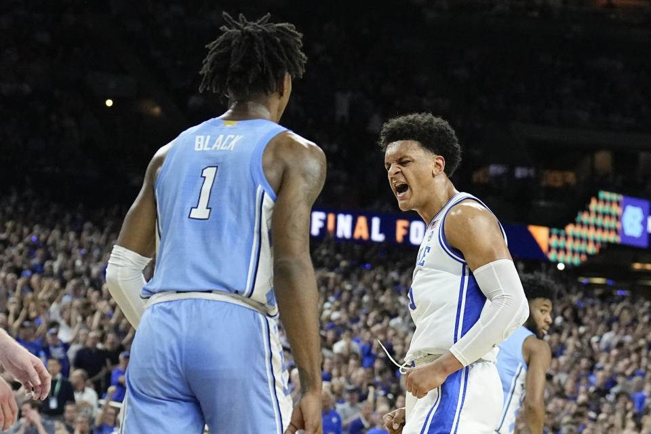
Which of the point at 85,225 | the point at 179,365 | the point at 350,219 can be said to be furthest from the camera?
the point at 350,219

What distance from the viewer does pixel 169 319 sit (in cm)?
555

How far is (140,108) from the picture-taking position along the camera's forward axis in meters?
47.3

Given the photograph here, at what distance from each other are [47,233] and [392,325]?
236 inches

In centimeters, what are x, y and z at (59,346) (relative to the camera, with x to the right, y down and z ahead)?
(-307, 149, 2098)

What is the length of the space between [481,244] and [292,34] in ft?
4.33

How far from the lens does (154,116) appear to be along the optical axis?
155 feet

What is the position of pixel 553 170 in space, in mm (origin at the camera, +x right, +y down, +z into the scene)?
(7320, -1490, 58344)

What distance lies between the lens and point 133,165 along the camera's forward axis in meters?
43.3

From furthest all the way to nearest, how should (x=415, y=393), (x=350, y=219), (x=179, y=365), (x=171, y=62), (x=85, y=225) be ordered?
(x=171, y=62)
(x=350, y=219)
(x=85, y=225)
(x=415, y=393)
(x=179, y=365)

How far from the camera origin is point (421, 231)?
138 ft

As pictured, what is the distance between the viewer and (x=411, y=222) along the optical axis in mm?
41812

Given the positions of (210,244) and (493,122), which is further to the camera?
(493,122)

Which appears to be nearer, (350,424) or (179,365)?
(179,365)

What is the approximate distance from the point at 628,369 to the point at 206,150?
77.3 ft

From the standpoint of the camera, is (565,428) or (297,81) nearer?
(565,428)

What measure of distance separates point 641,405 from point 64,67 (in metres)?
23.2

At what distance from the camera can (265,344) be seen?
219 inches

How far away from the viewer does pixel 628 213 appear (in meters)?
45.2

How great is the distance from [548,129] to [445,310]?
4603cm

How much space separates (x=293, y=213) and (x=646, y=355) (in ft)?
81.9

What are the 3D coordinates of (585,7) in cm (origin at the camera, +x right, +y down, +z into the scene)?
(832, -670, 5822)

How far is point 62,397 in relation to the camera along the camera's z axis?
19.0m
